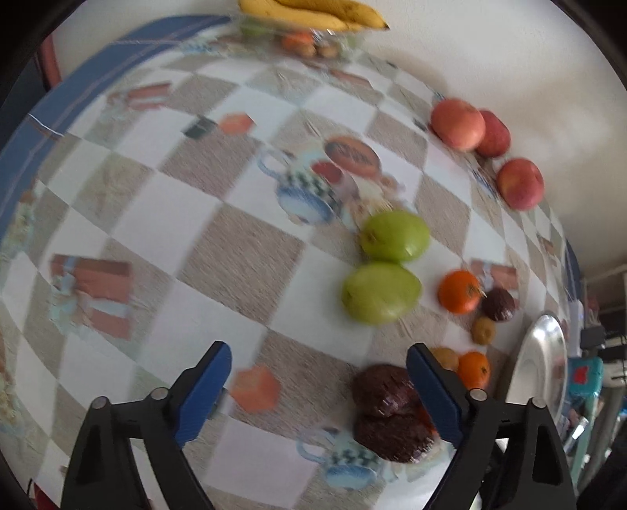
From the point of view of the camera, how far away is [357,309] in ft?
0.42

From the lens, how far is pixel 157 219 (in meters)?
0.13

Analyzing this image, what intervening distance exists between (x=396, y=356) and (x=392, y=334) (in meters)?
0.02

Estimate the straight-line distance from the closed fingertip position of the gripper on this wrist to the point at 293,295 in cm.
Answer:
3.1

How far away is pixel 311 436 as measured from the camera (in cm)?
12.6

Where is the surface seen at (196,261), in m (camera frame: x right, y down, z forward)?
(-0.073, -0.009, 0.133)

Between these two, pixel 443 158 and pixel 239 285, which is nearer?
pixel 239 285

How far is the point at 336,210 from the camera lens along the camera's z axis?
0.547 feet

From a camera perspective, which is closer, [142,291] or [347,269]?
[142,291]

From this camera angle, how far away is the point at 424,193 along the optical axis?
7.57 inches

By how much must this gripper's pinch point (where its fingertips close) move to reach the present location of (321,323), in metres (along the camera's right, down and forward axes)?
(0.003, -0.005, 0.015)

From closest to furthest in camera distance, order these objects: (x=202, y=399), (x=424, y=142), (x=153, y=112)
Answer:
(x=202, y=399)
(x=153, y=112)
(x=424, y=142)

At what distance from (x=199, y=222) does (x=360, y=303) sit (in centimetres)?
11.1

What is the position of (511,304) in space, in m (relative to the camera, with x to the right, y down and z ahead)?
(0.176, 0.026, 0.166)

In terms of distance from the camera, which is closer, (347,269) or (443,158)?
(347,269)

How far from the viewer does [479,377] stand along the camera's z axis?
140mm

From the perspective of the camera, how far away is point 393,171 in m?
0.19

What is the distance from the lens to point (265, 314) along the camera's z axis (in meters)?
0.14

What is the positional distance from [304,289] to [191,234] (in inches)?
3.17

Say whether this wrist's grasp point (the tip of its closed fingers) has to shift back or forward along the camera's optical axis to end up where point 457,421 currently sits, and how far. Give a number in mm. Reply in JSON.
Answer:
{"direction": "back", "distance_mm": 72}

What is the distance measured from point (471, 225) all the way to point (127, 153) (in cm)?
32.0

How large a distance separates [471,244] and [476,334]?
0.279ft

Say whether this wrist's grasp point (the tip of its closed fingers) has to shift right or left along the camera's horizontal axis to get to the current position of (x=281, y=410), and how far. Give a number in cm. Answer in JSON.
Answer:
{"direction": "left", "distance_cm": 2.1}

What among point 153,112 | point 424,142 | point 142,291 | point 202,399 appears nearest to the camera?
point 202,399

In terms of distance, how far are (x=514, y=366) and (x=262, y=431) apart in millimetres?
222

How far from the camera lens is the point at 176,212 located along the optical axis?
0.14m

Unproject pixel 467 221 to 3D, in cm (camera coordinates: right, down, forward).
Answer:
(14.8, -5.4, 20.0)
